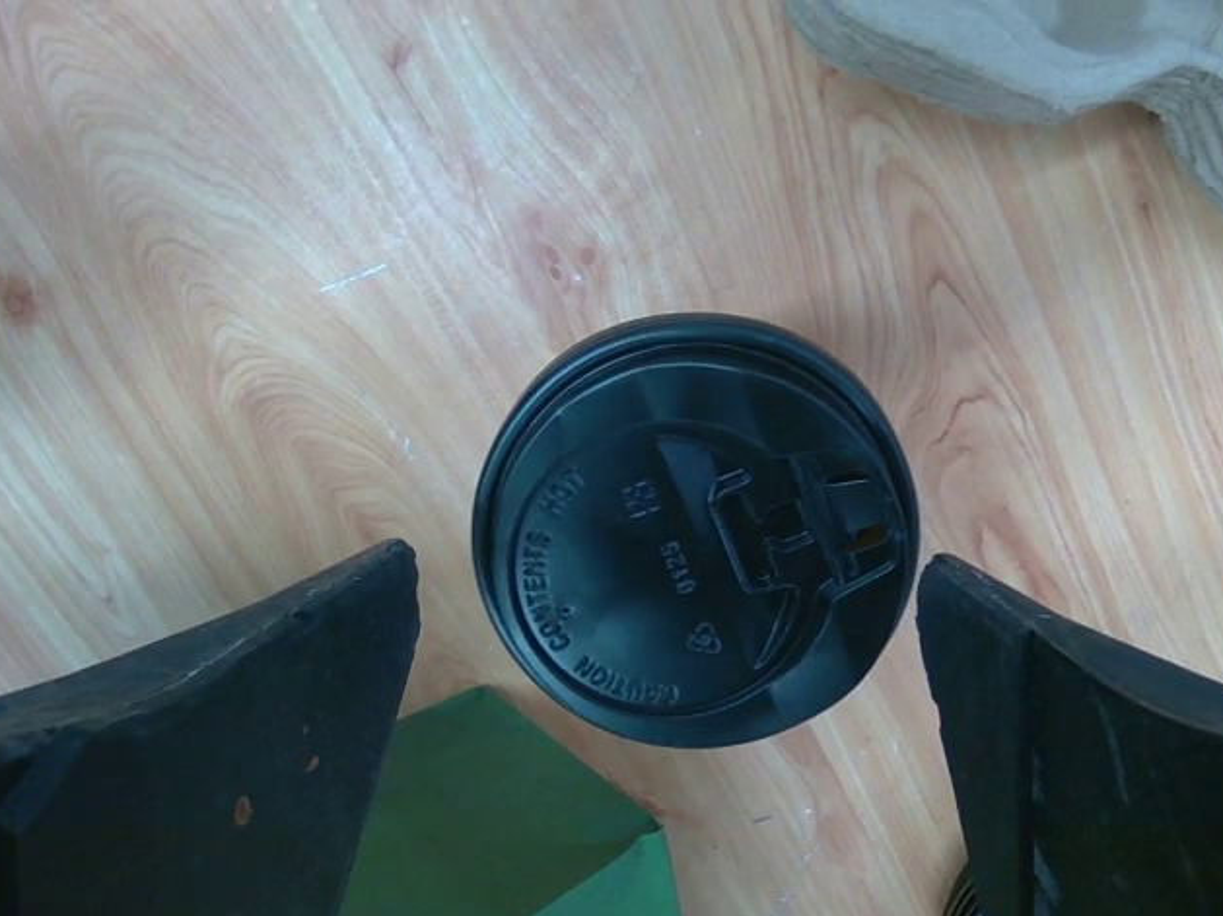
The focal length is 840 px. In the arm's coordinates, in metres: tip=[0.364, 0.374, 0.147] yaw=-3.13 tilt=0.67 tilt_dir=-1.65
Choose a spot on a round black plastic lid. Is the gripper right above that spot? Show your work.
Round black plastic lid: pixel (698, 514)
Spot straight below the gripper: (665, 551)
Error right in the picture ≈ 0.006 m
Error up in the picture ≈ 0.007 m
Picture right, in the arm's axes = (cos(yaw), sin(yaw)) = (cos(-3.13), sin(-3.13)) = (-1.000, -0.012)
Picture up, in the arm's axes = (-sin(yaw), cos(yaw)) = (0.012, -1.000)
Move = error right × picture right + error up × picture up = 0.006 × (-1.000, -0.012) + 0.007 × (0.012, -1.000) = (-0.006, -0.007) m
Goal = tip + move = (0.364, 0.374) + (-0.006, -0.007) = (0.358, 0.367) m
Length of the move = √((-0.006)² + (-0.007)²) = 0.009 m
Lined up (within 0.02 m)? 0.009 < 0.02, so yes
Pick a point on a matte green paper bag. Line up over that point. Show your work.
Matte green paper bag: pixel (510, 846)
Spot straight below the gripper: (665, 551)
Error right in the picture ≈ -0.041 m
Error up in the picture ≈ -0.092 m
Picture right, in the arm's axes = (cos(yaw), sin(yaw)) = (cos(-3.13), sin(-3.13)) = (-1.000, -0.012)
Picture up, in the arm's axes = (-sin(yaw), cos(yaw)) = (0.012, -1.000)
Move = error right × picture right + error up × picture up = -0.041 × (-1.000, -0.012) + (-0.092) × (0.012, -1.000) = (0.040, 0.092) m
Goal = tip + move = (0.364, 0.374) + (0.040, 0.092) = (0.404, 0.466) m
Length of the move = √(0.040² + 0.092²) = 0.100 m
Lined up before the move (within 0.02 m)? 0.100 ≥ 0.02, so no
